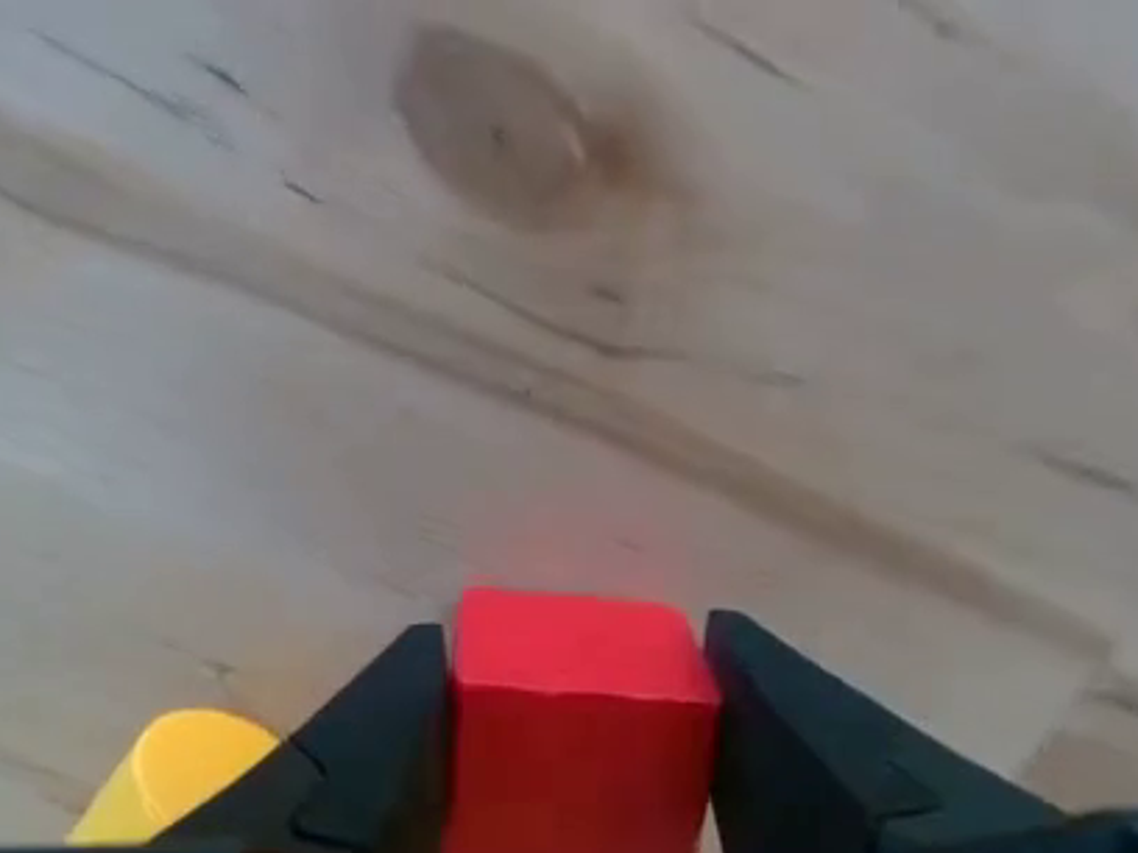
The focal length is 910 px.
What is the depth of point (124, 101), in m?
0.110
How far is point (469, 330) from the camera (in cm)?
11.5
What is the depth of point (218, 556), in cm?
12.5
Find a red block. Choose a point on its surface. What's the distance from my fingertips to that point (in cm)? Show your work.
Where the fingertips would meet: at (567, 659), depth ≈ 10.9 cm
Red block: at (575, 754), depth ≈ 9.0 cm
Forward = object depth − fingertip depth = 9.0 − 10.9 = -1.9 cm
Right of the fingertips ≈ -0.1 cm
Down from the fingertips ≈ 0.6 cm
Total distance = √(forward² + right² + down²) = √((-1.9)² + (-0.1)² + 0.6²) = 2.0 cm
